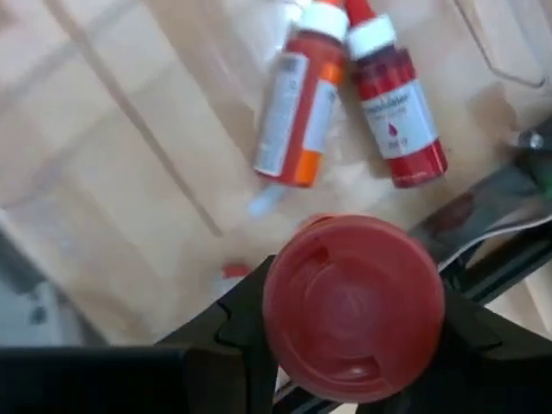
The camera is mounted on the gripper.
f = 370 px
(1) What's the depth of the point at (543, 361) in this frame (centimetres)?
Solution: 4.2 cm.
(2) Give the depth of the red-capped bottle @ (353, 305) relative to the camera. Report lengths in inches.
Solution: 2.8 in.
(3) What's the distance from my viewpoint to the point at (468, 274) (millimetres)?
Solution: 259 mm.
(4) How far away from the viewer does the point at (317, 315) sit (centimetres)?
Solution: 7.2 cm.
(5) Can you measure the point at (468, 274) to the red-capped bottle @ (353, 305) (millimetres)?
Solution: 227 mm.
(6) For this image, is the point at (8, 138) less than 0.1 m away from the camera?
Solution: No.
